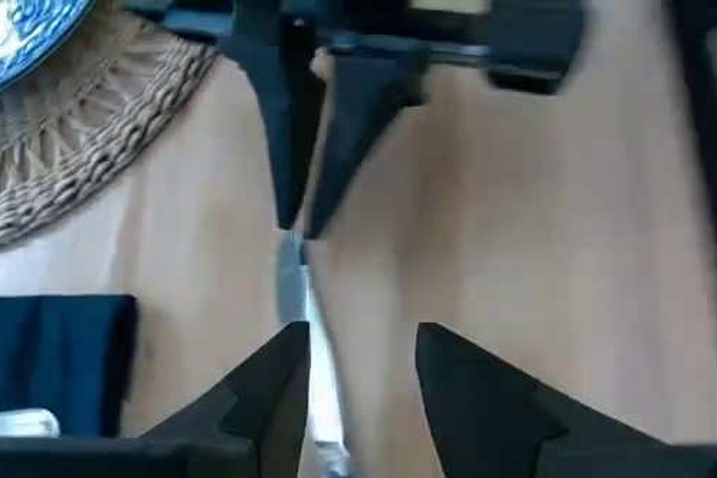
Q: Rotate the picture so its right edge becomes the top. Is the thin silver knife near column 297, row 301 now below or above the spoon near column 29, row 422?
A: above
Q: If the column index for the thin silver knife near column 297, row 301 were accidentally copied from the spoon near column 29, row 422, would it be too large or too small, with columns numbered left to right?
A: too small
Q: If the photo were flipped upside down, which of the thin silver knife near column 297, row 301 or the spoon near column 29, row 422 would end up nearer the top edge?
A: the spoon
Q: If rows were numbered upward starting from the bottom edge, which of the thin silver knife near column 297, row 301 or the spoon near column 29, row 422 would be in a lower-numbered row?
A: the spoon
